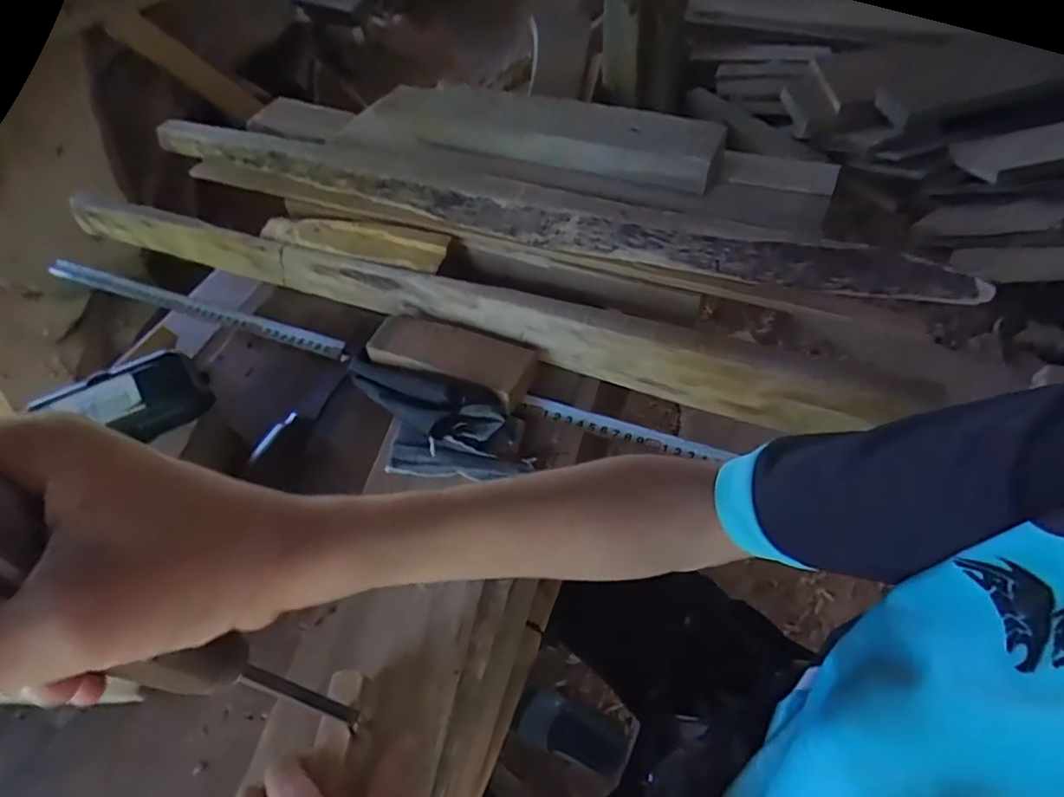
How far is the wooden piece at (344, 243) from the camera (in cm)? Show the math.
Edge pixels: (267, 222), (445, 255)
Actual size ≈ 17.9 cm
Apparent size = √((445 − 267)² + (255 − 222)²) = 181 px
Focal length ≈ 570 px
Depth = focal length × actual size ÷ apparent size = 570 × 17.9 ÷ 181 = 56.4 cm
